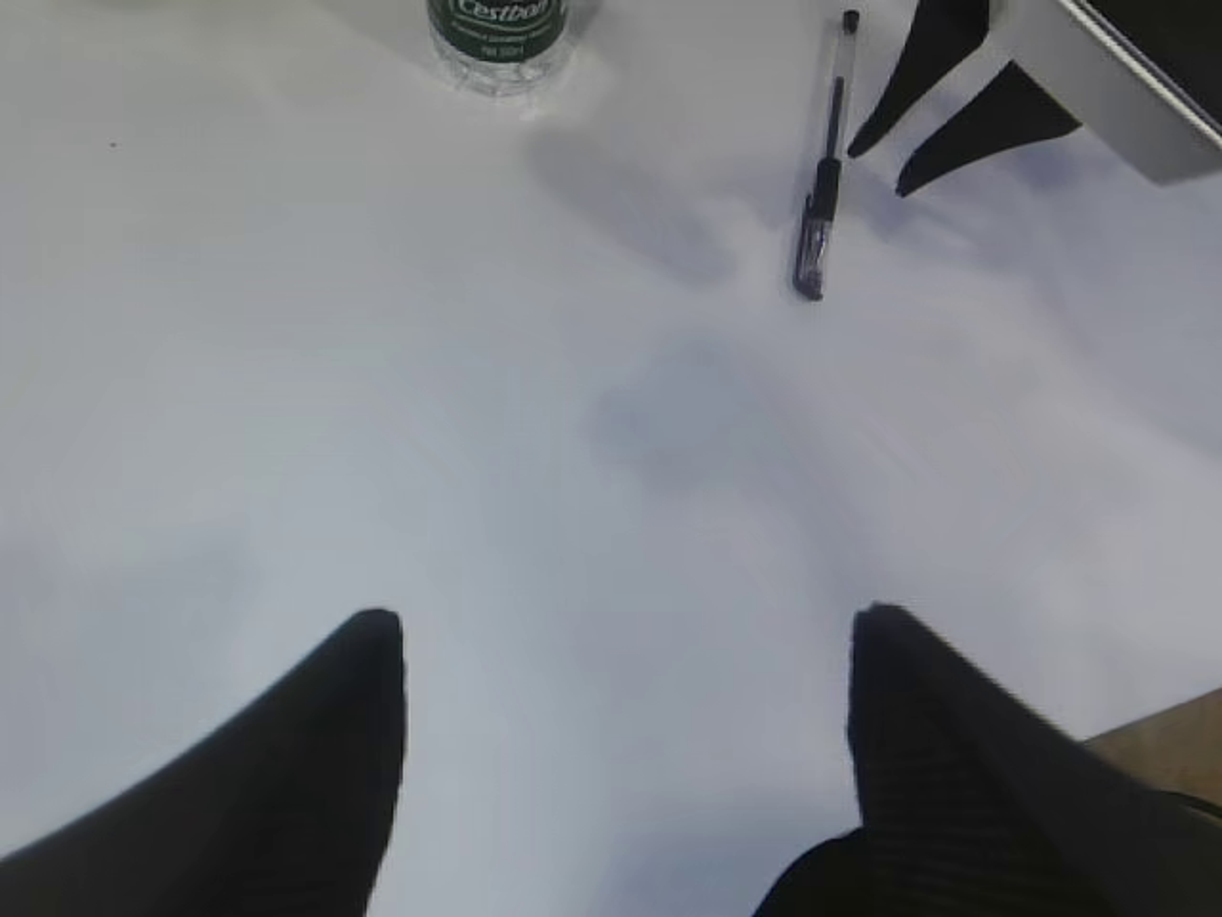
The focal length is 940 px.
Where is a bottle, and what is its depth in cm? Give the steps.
Position in the image: (499, 46)
Edge pixels: (436, 47), (568, 47)
Apparent size = 568 - 436 = 132 px
Physical size ≈ 5.6 cm
Depth = focal length · physical size / apparent size = 940 · 5.6 / 132 = 39.9 cm
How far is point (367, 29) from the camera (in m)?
0.419
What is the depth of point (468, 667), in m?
0.345
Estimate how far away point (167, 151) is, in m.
0.391
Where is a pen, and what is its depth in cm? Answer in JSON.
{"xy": [821, 201], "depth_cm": 41.1}
